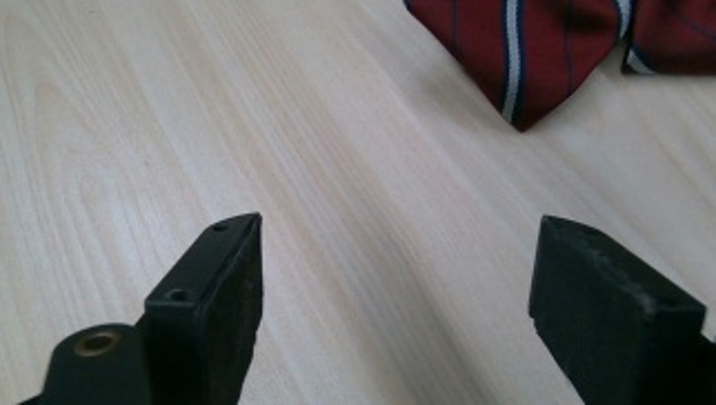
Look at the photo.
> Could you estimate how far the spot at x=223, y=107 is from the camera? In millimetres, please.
The distance between the lens and the spot at x=223, y=107 is 188 millimetres.
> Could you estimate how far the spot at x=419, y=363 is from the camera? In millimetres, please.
The distance between the lens and the spot at x=419, y=363 is 151 millimetres.
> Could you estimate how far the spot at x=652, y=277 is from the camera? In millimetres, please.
The distance between the lens and the spot at x=652, y=277 is 73 millimetres.
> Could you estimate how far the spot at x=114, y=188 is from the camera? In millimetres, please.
The distance between the lens and the spot at x=114, y=188 is 182 millimetres.
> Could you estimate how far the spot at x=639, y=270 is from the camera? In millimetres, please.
The distance between the lens and the spot at x=639, y=270 is 75 millimetres.
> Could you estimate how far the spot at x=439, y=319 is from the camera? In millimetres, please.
The distance between the lens and the spot at x=439, y=319 is 155 millimetres.
